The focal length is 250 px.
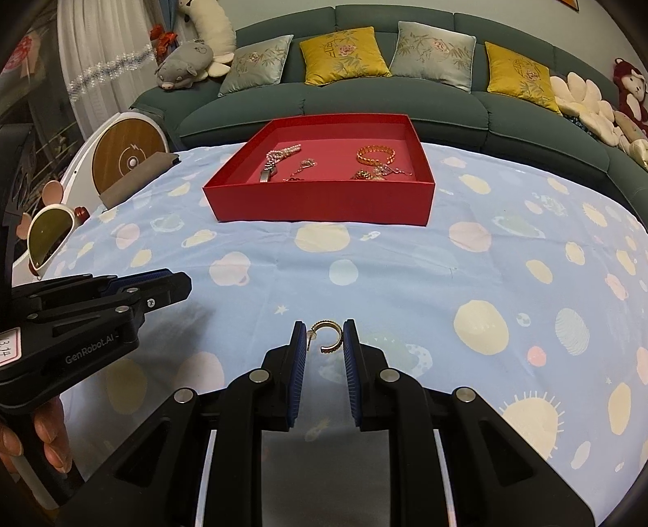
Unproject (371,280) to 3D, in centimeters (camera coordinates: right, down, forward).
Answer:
(3.8, 1.4, 20.1)

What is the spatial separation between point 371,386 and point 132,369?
0.692ft

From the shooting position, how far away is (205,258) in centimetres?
24.3

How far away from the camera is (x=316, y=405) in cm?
14.0

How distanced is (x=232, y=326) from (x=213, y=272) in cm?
6.8

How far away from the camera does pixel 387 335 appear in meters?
0.168

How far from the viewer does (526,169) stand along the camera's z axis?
307 millimetres

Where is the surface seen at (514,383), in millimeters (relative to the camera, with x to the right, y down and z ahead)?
(133, 84, 123)

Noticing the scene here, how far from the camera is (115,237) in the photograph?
0.302 metres

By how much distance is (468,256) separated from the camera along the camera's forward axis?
0.205 m

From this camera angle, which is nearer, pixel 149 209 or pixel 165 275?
pixel 165 275

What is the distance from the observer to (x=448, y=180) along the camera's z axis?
0.955ft

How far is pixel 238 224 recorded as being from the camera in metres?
0.274

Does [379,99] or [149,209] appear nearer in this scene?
[149,209]

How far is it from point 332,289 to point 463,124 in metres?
0.864

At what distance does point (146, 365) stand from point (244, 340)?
0.099 meters

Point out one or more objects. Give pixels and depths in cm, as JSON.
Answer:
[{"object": "red tray", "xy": [323, 202], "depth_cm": 23.8}]

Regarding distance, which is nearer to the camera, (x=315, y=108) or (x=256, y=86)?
(x=315, y=108)
